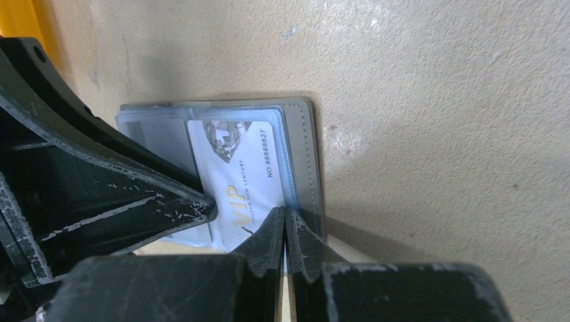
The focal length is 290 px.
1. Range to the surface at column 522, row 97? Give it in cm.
8.8
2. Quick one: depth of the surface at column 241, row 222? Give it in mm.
166
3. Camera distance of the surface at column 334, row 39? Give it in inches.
4.5
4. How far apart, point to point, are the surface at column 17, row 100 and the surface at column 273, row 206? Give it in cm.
11.0
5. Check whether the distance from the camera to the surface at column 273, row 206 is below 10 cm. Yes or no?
no
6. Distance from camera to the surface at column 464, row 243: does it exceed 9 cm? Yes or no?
yes
